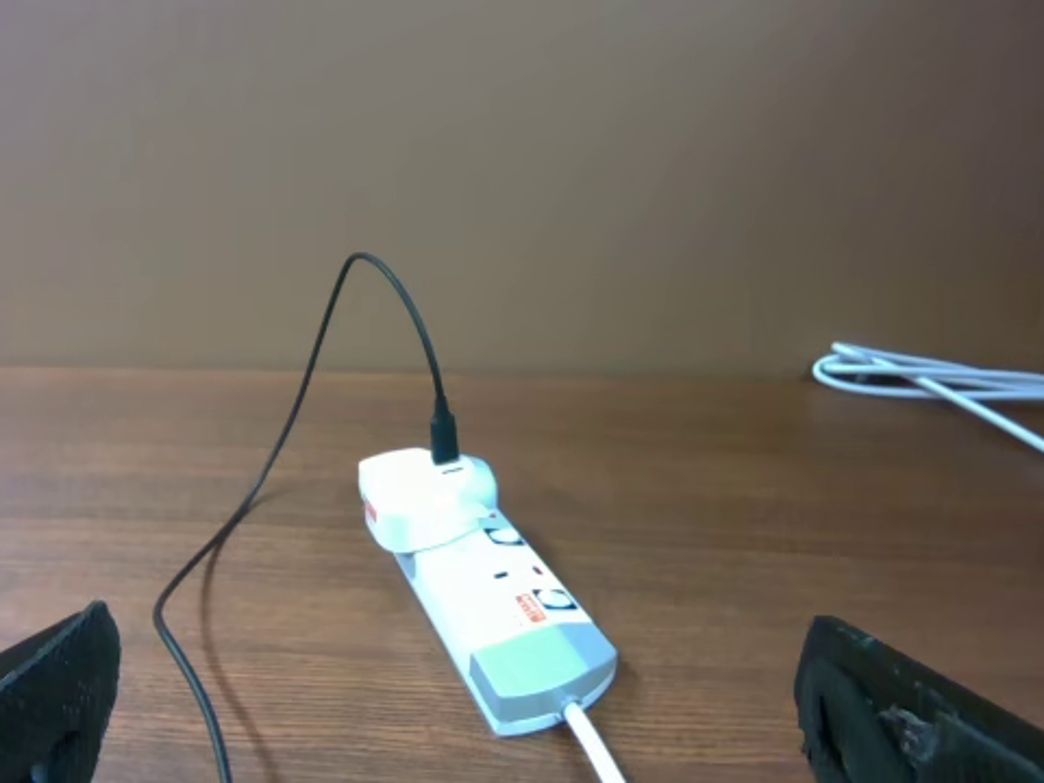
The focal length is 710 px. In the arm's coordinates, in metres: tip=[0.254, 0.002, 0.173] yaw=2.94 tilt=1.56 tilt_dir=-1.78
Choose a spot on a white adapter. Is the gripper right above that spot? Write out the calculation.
White adapter: at (420, 499)
Spot straight below the gripper: below the image
Offset right in the image ~ -0.018 m
Offset up in the image ~ 0.232 m
Image right, in the arm's axes = (cos(yaw), sin(yaw)) = (cos(2.94), sin(2.94)) = (-0.980, 0.200)
Image up, in the arm's axes = (-sin(yaw), cos(yaw)) = (-0.200, -0.980)
Move = offset right * image right + offset up * image up = -0.018 * (-0.980, 0.200) + 0.232 * (-0.200, -0.980) = (-0.029, -0.231) m
Goal = tip + move = (0.254, 0.002) + (-0.029, -0.231) = (0.225, -0.229) m
Length of the move = sqrt((-0.029)**2 + (-0.231)**2) = 0.233 m
Lined up (within 0.02 m)? 0.233 >= 0.02, so no
